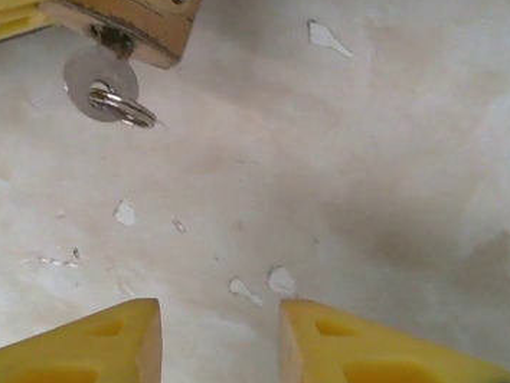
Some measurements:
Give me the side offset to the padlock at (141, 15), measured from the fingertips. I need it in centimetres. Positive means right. -1.5
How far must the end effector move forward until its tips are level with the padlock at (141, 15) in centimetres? 4.1
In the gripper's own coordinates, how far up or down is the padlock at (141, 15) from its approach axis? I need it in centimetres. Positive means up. 4.1
